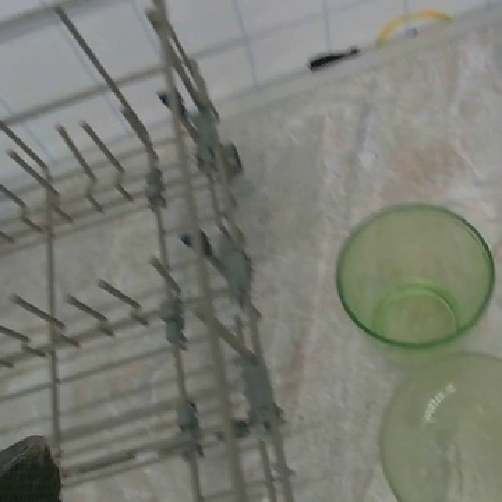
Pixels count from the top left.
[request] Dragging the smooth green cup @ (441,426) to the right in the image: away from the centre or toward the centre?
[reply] away from the centre
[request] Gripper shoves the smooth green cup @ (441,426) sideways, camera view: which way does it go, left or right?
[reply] right
